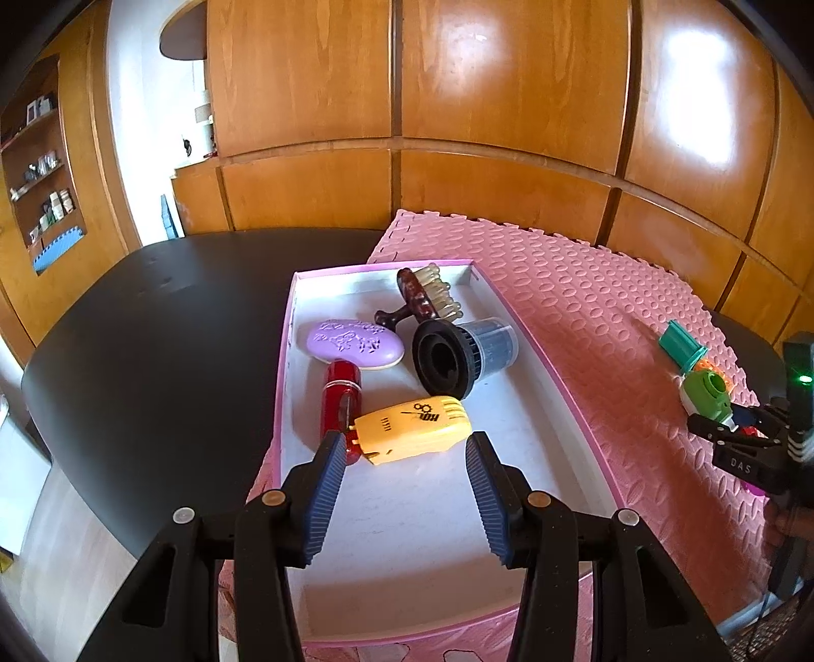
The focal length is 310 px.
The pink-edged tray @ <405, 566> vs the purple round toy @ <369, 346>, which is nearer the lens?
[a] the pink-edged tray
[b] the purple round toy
a
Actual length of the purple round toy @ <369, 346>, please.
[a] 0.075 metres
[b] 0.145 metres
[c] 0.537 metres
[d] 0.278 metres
a
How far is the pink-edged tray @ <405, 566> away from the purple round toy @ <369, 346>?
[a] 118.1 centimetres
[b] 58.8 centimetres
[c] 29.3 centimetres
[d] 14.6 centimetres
d
